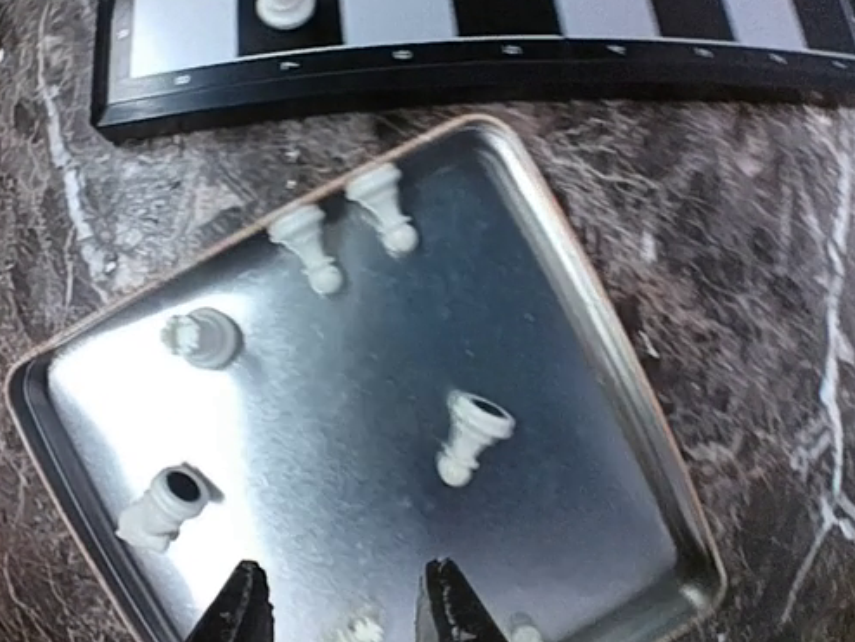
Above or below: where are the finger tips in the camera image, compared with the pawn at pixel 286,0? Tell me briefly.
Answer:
In the camera image, the finger tips are below the pawn at pixel 286,0.
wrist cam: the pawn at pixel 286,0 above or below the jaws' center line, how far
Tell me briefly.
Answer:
Estimate: 9.3 centimetres up.
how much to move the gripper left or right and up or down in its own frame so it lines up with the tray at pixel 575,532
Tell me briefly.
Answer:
Move the gripper 6.9 centimetres right and 4.6 centimetres down.
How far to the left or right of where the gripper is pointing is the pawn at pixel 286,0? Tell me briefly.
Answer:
1.6 centimetres left or so.
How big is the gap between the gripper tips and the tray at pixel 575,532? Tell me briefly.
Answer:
roughly 9.6 centimetres
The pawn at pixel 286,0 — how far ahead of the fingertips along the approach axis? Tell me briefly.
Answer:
10.9 centimetres ahead.
